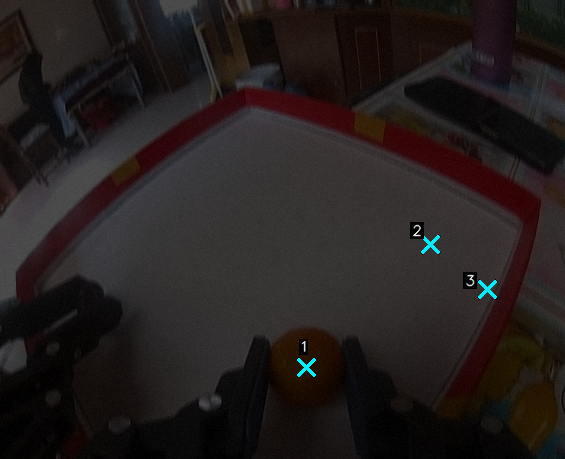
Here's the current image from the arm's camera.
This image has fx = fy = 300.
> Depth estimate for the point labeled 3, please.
Approximately 13 cm
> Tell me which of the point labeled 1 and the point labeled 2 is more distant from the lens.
The point labeled 2
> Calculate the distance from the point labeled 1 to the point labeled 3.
Approximately 11 cm
